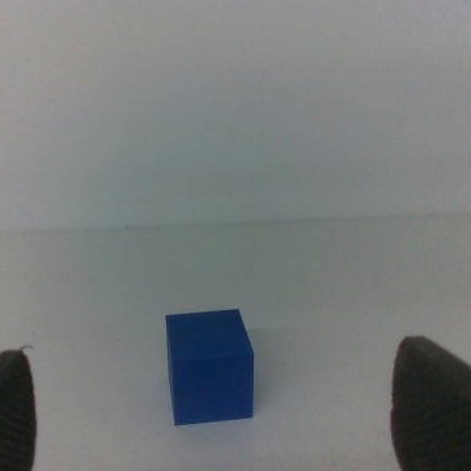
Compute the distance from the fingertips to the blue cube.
about 9.6 in
